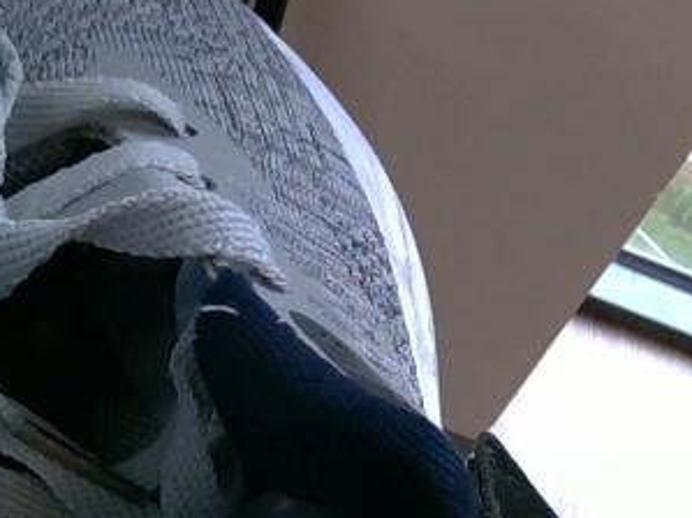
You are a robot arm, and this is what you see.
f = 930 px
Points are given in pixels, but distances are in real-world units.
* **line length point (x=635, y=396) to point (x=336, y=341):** 101cm
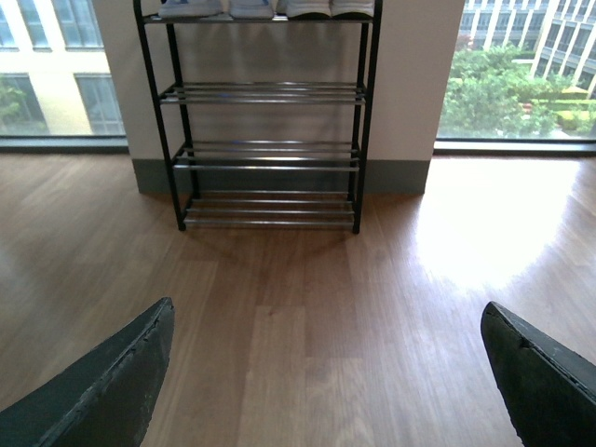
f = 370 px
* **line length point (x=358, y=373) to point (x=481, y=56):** 120cm
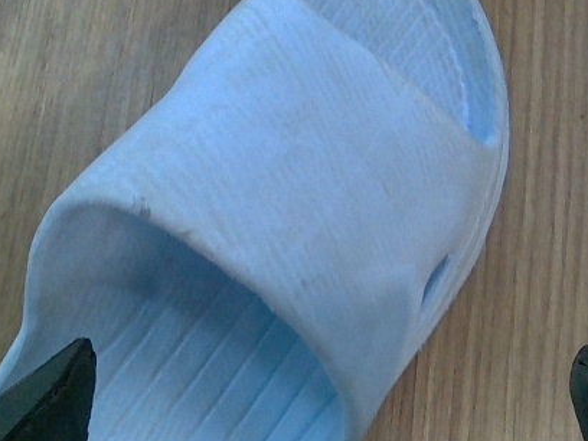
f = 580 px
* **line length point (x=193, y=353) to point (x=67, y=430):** 7cm
